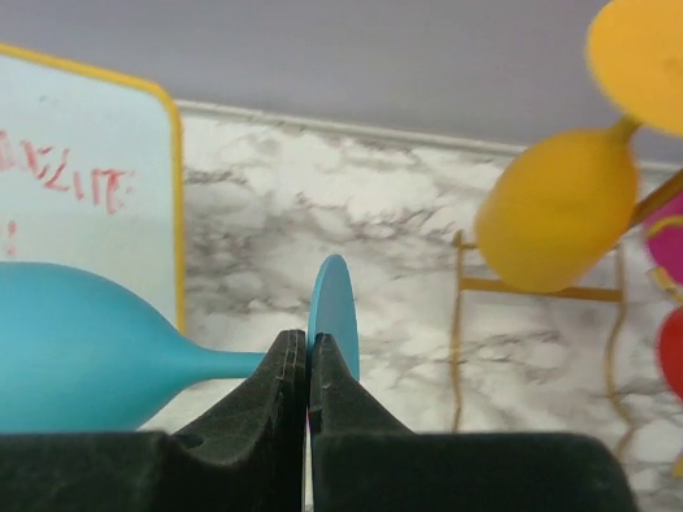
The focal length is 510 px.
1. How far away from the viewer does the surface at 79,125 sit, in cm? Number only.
36.2
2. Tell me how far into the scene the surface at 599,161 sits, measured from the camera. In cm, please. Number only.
26.2
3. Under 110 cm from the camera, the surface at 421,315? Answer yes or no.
yes
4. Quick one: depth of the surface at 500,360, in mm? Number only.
502
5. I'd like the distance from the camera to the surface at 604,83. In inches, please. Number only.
7.6
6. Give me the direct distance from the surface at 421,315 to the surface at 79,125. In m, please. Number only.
0.348
